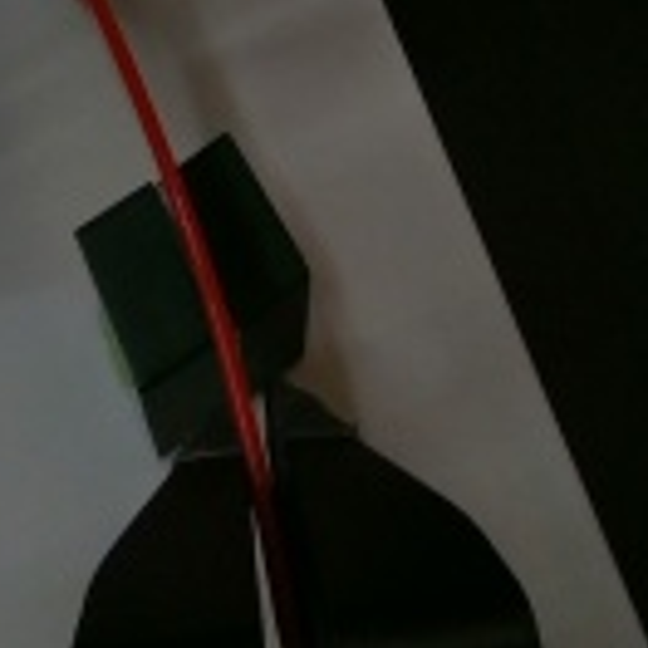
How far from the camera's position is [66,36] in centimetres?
19.8

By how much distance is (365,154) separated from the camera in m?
0.190

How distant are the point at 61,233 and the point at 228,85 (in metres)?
0.051

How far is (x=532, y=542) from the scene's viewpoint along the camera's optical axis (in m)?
0.165

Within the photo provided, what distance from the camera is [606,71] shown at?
0.203 metres

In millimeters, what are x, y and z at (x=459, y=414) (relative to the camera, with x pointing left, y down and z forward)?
(-30, 15, 172)

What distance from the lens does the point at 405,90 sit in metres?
0.196

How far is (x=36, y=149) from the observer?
18.7 centimetres

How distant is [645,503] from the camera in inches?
6.70

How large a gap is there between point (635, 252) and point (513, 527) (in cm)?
6.1

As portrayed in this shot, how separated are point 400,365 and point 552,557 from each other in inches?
1.74

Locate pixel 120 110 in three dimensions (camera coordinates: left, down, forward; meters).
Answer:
(0.053, -0.042, 0.193)

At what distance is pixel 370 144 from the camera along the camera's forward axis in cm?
19.1

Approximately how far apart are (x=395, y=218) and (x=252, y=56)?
0.165ft
